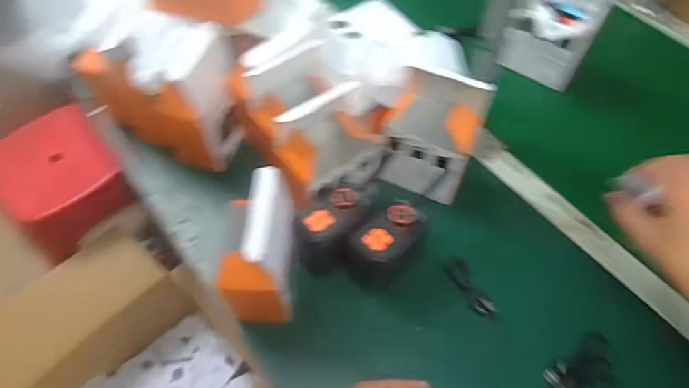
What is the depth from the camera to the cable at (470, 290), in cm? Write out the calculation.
Edge pixels: (448, 258), (493, 319)
True size across the line of sight: about 9.0 cm
Apparent size = sqrt((493 - 448)^2 + (319 - 258)^2) = 76 px
Focal length: about 480 px
Depth = focal length * true size / apparent size = 480 * 9.0 / 76 = 56.8 cm
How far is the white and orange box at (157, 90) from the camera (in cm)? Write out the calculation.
Edge pixels: (73, 62), (235, 62)
True size across the line of sight: about 20.7 cm
Apparent size = 235 - 73 = 162 px
Depth = focal length * true size / apparent size = 480 * 20.7 / 162 = 61.3 cm
